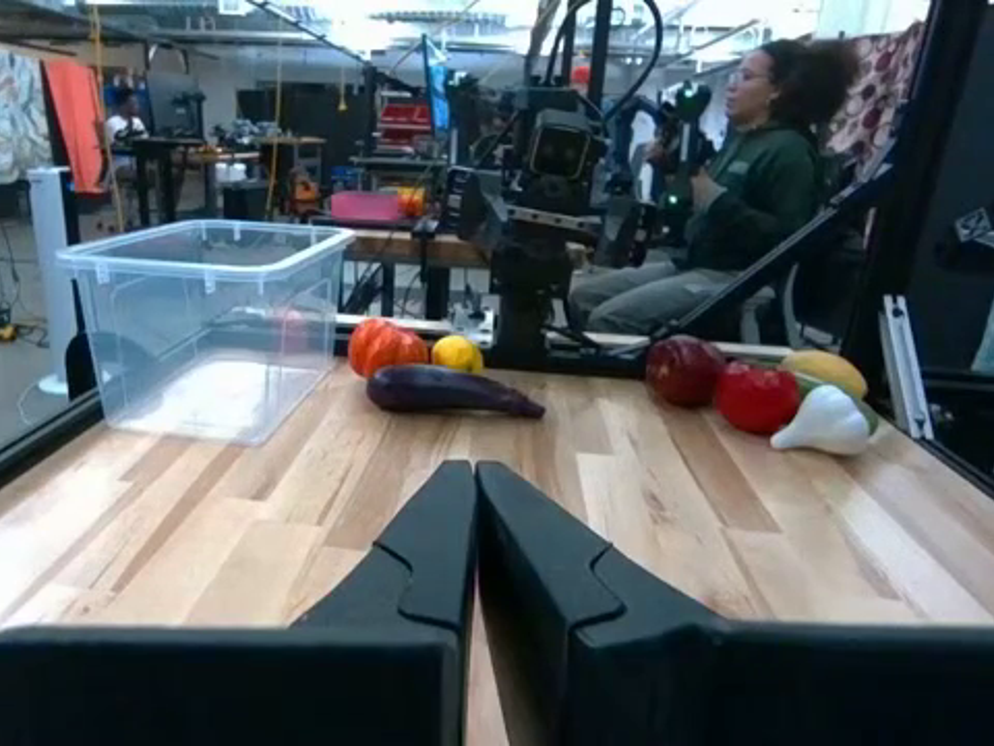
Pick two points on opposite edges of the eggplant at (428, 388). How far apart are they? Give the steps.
Real span ≈ 14.3 cm
Edges: (367, 386), (520, 393)
Apparent span = sqrt((520 - 367)^2 + (393 - 386)^2) = 153 px
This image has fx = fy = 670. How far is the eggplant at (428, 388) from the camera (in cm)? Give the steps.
Distance from the camera = focal length * real span / apparent span = 670 * 14.3 / 153 = 62.6 cm
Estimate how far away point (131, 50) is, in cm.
489.3
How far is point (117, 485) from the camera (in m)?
0.482
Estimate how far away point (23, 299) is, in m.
4.072
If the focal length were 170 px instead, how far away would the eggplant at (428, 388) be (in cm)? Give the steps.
Distance from the camera = focal length * real span / apparent span = 170 * 14.3 / 153 = 15.9 cm
